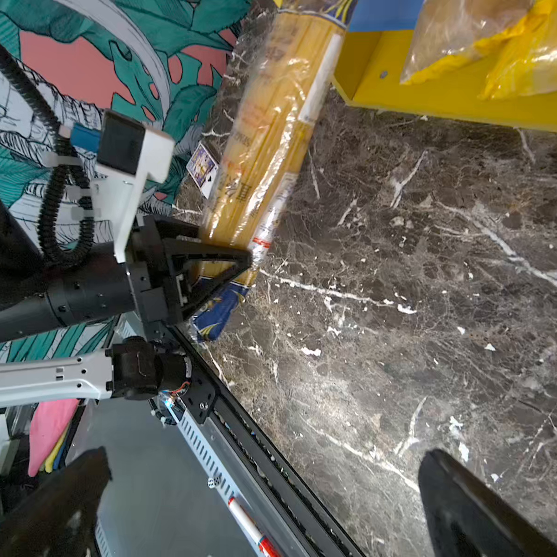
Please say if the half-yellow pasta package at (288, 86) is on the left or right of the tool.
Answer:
Hmm, right.
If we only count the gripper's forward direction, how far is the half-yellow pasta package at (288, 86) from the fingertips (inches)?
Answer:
Close to 7.1 in.
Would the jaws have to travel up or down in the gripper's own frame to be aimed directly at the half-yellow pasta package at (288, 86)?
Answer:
Shift up.
